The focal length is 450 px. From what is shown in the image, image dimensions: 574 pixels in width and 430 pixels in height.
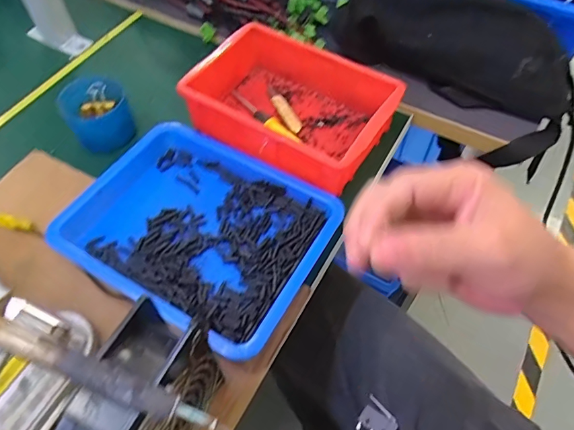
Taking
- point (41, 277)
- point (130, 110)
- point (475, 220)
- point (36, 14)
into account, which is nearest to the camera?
point (475, 220)

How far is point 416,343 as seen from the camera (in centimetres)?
47.6

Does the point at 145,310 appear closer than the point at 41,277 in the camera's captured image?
Yes

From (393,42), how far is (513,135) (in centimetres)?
17.5

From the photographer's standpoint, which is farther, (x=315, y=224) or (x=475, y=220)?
(x=315, y=224)

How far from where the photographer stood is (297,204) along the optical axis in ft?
1.407

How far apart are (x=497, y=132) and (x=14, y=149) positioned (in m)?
0.543

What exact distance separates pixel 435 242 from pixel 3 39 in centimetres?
61.9

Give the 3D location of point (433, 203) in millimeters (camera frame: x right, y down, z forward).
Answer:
(80, -6, 245)

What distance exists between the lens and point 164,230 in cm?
41.5

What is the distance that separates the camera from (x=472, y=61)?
489 millimetres

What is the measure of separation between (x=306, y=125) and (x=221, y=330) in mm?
249

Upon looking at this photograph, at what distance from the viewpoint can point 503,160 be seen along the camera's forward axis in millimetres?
490

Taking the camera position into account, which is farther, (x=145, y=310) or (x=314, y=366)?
(x=314, y=366)

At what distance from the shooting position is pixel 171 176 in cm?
46.0

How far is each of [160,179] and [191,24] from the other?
0.260m

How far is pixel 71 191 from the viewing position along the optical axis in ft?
1.479

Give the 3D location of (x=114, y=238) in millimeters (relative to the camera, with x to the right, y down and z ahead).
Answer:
(-159, 22, 414)

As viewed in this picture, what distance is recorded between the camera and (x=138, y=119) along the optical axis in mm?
497

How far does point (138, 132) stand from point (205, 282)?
0.690ft

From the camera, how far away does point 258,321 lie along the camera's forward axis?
13.99 inches

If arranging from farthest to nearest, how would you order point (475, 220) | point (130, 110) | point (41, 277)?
point (130, 110)
point (41, 277)
point (475, 220)

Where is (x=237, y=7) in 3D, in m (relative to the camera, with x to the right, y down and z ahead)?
(-0.063, -0.262, 0.565)
